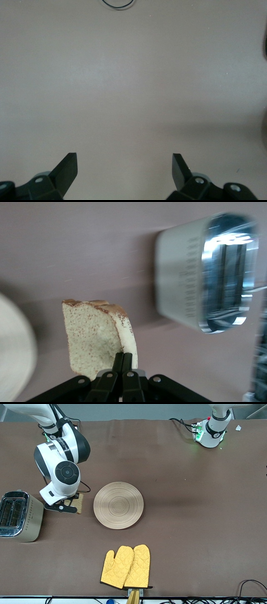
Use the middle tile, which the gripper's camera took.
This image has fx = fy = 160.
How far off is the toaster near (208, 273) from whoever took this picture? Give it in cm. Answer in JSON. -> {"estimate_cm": 30.4}
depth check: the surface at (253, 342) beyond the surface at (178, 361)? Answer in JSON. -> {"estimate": true}
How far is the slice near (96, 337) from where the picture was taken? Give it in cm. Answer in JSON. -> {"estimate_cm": 17.5}
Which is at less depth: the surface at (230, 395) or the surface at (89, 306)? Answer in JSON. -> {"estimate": "surface at (89, 306)"}
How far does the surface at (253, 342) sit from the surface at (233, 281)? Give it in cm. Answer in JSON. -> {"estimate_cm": 61.8}
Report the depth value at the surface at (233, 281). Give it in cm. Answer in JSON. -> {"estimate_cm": 36.8}
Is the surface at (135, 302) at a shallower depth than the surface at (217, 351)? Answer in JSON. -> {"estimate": true}
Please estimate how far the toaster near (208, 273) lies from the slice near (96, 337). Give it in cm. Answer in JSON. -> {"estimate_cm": 24.2}
